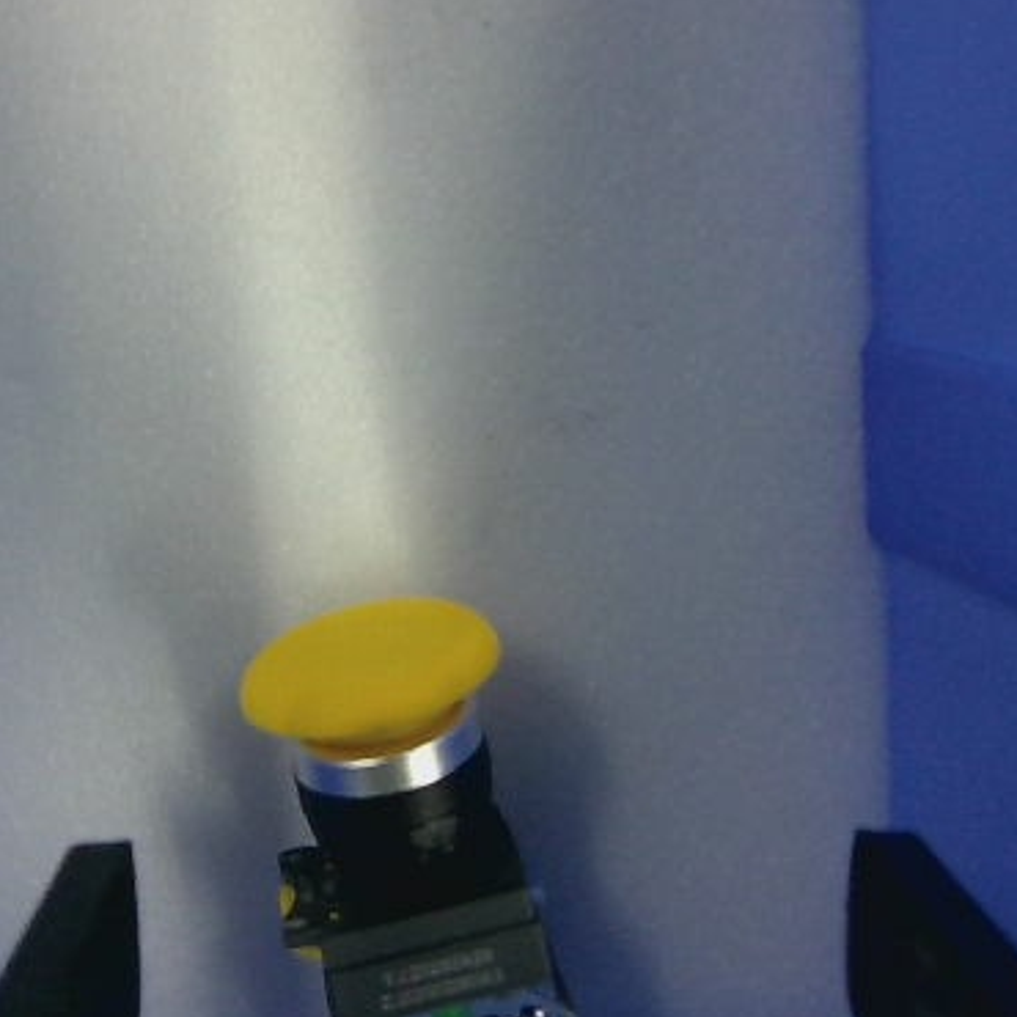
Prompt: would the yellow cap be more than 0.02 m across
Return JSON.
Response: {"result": true}

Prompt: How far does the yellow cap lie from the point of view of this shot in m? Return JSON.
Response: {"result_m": 0.186}

